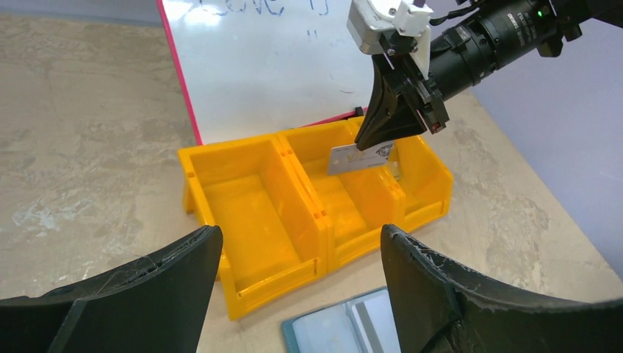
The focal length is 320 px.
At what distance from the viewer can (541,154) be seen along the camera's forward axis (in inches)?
28.31

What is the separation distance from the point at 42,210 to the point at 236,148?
0.211m

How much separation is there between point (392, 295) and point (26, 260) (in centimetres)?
35.8

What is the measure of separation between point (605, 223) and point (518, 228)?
0.216m

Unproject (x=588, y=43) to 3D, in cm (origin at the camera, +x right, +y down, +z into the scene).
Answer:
(54.2, -27.1, 62.3)

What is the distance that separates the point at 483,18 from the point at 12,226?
1.586 ft

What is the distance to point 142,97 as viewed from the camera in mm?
452

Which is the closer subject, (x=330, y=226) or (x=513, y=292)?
(x=513, y=292)

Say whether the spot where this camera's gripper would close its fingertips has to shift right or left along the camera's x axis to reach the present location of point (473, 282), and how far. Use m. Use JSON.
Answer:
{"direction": "right", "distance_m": 0.048}

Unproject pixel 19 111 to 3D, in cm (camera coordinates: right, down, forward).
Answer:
(-35.9, -8.2, 37.8)

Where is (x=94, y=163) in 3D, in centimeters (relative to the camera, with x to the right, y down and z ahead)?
(-26.7, -1.9, 37.6)

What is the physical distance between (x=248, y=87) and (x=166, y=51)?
20.1 centimetres

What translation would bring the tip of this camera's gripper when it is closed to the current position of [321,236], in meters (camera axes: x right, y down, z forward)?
(0.013, 0.037, 0.198)

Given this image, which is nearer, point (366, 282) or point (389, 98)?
point (389, 98)

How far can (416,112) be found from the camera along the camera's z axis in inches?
11.96

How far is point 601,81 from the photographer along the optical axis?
0.614 meters

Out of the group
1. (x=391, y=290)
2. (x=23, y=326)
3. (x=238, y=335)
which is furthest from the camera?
(x=238, y=335)

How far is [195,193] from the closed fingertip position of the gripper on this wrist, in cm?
20.1

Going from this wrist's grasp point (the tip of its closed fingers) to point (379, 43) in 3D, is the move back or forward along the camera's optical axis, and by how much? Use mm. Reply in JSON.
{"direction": "forward", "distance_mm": 86}

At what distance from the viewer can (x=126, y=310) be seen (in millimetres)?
73

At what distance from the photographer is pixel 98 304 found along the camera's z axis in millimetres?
63

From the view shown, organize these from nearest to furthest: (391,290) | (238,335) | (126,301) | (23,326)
(23,326) < (126,301) < (391,290) < (238,335)

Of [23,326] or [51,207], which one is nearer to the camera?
[23,326]

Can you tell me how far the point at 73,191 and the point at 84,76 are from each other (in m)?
0.188

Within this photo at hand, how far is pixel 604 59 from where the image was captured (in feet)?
1.987

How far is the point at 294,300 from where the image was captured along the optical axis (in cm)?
37.0

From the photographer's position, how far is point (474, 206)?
579mm
